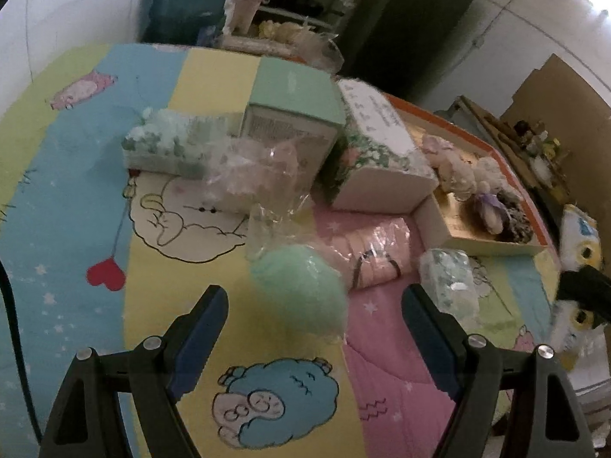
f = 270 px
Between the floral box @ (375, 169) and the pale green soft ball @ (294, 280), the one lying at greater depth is the floral box.
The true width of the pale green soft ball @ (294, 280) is 1.4in.
